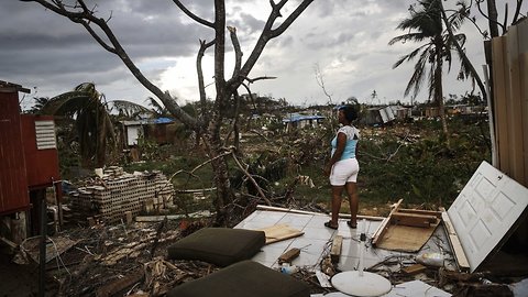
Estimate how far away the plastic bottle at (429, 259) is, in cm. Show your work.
Edge pixels: (415, 257), (444, 260)
Real span ≈ 32.4 cm
Apparent span = √((444 - 415)² + (260 - 257)²) = 29 px
Focal length ≈ 420 px
Distance = focal length × real span / apparent span = 420 × 32.4 / 29 = 469.2 cm
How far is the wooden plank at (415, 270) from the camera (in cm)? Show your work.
Edge pixels: (402, 271), (426, 267)
Real span ≈ 26.1 cm
Apparent span = √((426 - 402)² + (271 - 267)²) = 24 px
Distance = focal length × real span / apparent span = 420 × 26.1 / 24 = 456.8 cm
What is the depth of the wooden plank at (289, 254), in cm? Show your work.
Edge pixels: (279, 263), (300, 248)
Real span ≈ 31.4 cm
Apparent span = √((300 - 279)² + (263 - 248)²) = 26 px
Distance = focal length × real span / apparent span = 420 × 31.4 / 26 = 507.2 cm
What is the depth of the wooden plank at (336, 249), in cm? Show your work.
Edge pixels: (338, 235), (333, 263)
Real span ≈ 34.6 cm
Apparent span = √((338 - 333)² + (263 - 235)²) = 28 px
Distance = focal length × real span / apparent span = 420 × 34.6 / 28 = 519.0 cm
